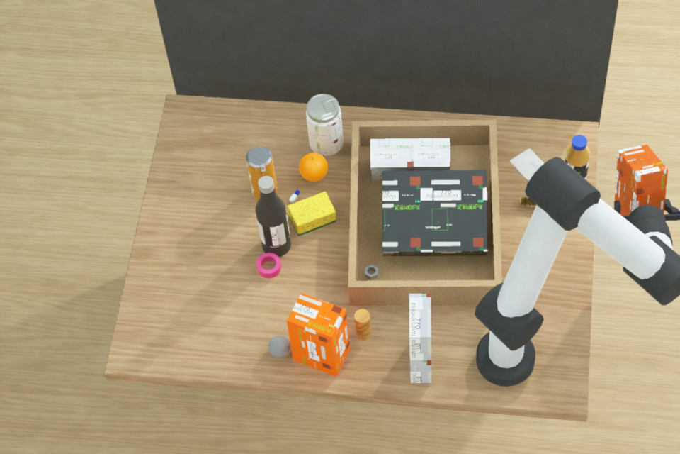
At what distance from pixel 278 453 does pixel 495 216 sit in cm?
99.0

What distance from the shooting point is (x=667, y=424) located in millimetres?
3689

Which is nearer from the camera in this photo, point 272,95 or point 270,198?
point 270,198

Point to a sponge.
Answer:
(312, 213)

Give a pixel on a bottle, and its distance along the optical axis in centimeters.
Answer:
(579, 155), 306.4 centimeters

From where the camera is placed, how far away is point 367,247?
10.182 ft

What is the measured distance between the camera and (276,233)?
3.031 m

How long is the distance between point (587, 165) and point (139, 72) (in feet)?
5.531

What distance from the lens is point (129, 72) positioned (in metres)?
4.358

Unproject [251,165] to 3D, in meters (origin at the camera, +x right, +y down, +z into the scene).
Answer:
(-0.180, -0.124, 3.072)

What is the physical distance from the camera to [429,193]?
3.039m

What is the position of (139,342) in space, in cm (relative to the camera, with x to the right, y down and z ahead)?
(-39.9, 23.0, 301.7)

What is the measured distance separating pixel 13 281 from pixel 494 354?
1.613m

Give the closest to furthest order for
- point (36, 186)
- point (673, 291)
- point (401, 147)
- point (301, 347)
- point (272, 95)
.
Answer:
point (673, 291), point (301, 347), point (401, 147), point (272, 95), point (36, 186)

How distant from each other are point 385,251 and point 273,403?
882 mm

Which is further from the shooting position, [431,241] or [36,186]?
[36,186]

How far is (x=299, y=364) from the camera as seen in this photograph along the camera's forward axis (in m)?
2.972

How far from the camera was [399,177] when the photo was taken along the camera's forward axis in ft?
9.999

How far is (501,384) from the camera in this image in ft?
9.564
